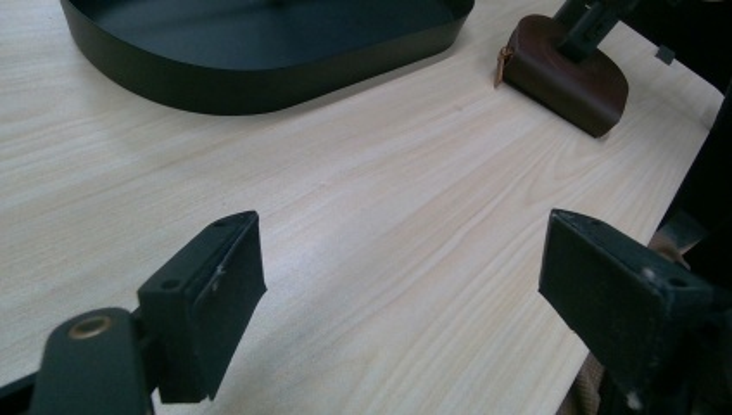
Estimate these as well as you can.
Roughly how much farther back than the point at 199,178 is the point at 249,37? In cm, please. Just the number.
6.5
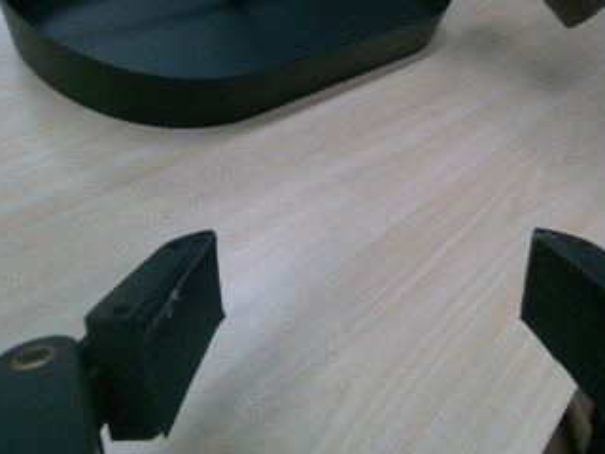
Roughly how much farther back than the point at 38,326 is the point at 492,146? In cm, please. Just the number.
11.4
